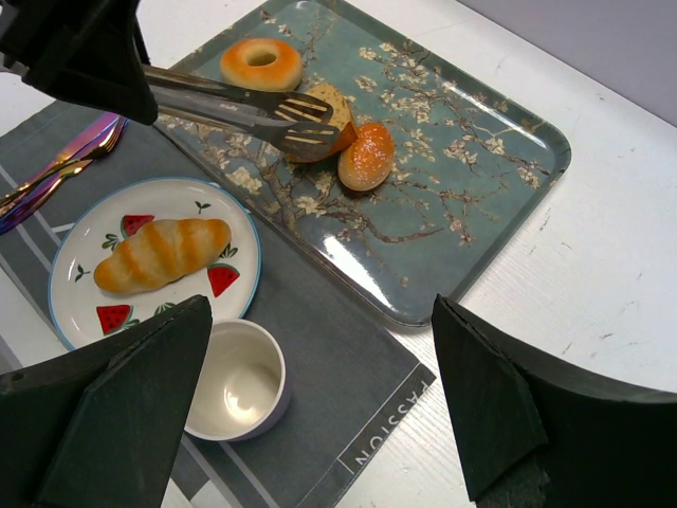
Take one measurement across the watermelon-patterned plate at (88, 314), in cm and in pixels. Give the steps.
Real size ~ 20.5 cm
Opposite edges: (51, 275), (257, 237)
Size in the image = sqrt((257 - 51)**2 + (275 - 237)**2) = 209 px
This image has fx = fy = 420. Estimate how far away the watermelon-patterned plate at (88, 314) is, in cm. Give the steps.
Depth = focal length * real size / size in the image = 420 * 20.5 / 209 = 41.2 cm
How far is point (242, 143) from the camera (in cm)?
48.4
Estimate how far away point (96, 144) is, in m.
0.477
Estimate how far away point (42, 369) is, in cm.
7.9
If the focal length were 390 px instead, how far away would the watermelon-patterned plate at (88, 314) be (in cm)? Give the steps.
Depth = focal length * real size / size in the image = 390 * 20.5 / 209 = 38.3 cm
